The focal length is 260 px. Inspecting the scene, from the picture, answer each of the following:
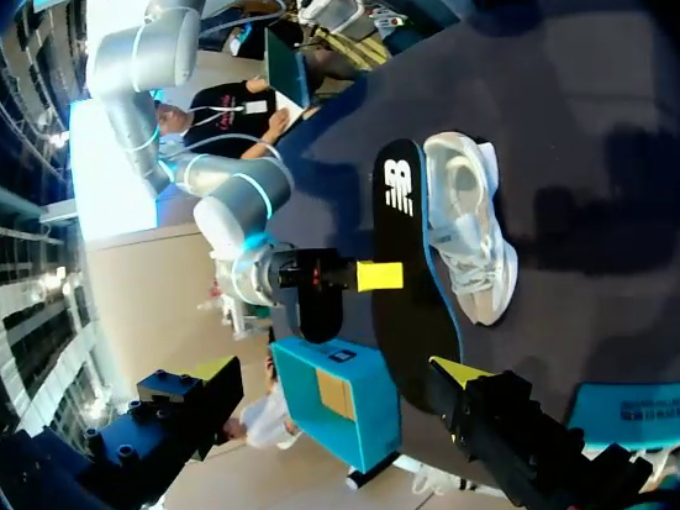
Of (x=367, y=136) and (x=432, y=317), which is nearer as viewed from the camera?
(x=432, y=317)

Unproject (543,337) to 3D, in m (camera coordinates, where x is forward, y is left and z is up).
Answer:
(0.301, -0.319, -0.126)

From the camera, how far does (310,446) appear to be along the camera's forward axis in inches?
74.38

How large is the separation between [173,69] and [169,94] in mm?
2147

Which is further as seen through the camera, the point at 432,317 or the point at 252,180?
the point at 252,180

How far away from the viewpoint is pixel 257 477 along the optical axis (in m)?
1.462

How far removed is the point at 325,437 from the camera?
0.639 metres

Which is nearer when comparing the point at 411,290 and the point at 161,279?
the point at 411,290

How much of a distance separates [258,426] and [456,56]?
79.94 inches

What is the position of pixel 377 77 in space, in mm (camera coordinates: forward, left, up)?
(476, -83, 393)

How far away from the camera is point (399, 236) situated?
0.223m

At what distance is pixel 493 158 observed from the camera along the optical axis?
32.7 centimetres

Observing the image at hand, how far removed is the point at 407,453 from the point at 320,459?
66.67 inches

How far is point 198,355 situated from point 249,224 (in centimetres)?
241.0

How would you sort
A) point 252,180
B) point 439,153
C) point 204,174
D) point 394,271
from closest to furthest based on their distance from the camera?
1. point 394,271
2. point 439,153
3. point 252,180
4. point 204,174

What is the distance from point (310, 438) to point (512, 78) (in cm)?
268.9

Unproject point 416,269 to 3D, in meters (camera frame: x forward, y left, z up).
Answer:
(0.208, -0.063, -0.012)

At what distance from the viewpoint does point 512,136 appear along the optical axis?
0.302 metres

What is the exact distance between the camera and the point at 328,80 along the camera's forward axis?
52.49 inches

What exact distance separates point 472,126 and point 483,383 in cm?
41.5

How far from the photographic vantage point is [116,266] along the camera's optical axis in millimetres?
1613

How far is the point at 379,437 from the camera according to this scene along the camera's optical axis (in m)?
0.510

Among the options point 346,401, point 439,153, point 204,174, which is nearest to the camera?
point 439,153
